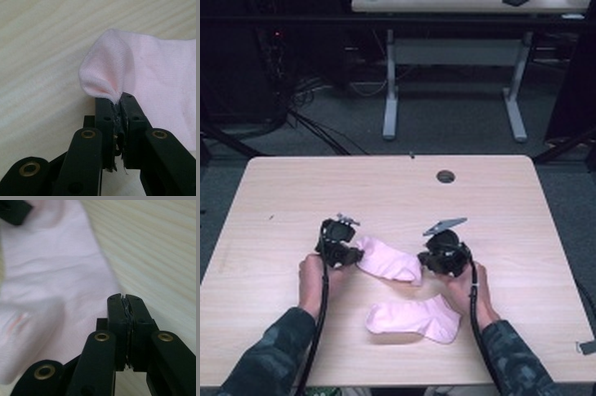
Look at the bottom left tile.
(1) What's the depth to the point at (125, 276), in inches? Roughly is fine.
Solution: 6 inches
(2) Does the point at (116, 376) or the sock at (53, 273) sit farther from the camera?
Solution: the sock at (53, 273)
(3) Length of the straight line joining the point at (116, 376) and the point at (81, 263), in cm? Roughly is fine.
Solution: 9 centimeters
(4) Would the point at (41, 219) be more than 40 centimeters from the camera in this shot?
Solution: no
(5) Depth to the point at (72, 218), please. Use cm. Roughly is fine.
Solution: 17 centimeters
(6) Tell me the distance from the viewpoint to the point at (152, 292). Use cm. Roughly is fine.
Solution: 13 centimeters
